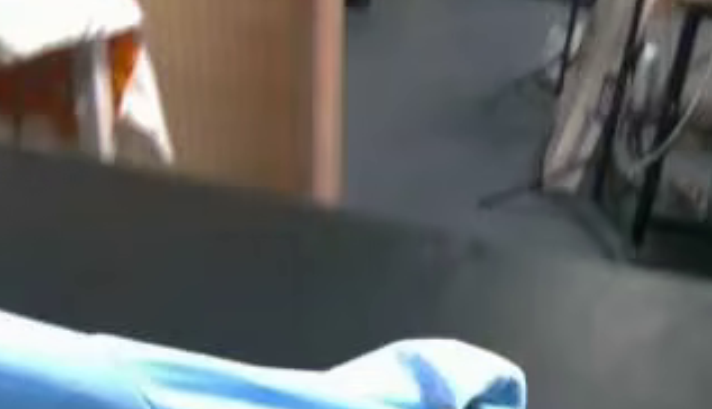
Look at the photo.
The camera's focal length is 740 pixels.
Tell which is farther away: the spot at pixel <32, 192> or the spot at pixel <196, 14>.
the spot at pixel <196, 14>
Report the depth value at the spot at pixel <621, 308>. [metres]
0.43 m
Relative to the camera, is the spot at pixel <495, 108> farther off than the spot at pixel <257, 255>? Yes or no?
yes
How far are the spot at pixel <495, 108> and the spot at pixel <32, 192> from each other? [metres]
2.97 m
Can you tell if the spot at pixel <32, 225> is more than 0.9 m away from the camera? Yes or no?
no
